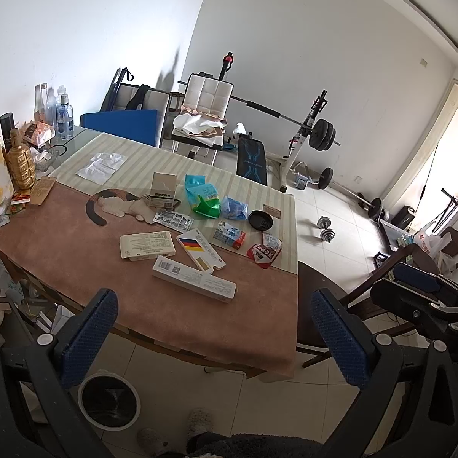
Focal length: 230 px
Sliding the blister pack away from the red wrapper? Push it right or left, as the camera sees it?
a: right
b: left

b

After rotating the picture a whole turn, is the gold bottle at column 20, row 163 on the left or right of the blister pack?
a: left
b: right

a

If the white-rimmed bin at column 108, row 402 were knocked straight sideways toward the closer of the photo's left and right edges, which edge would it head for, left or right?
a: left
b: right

a

